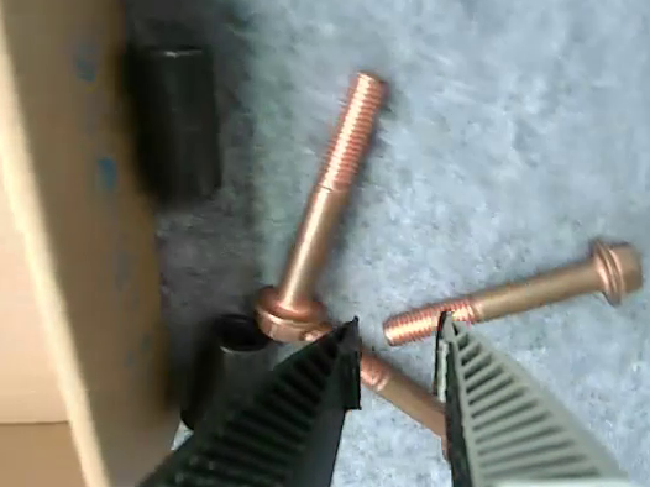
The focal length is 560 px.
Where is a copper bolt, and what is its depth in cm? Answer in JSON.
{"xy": [609, 271], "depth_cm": 16.1}
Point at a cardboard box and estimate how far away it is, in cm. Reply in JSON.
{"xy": [85, 413], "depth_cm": 11.2}
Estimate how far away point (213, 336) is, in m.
0.154
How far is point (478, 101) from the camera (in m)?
0.143
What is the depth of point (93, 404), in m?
0.113
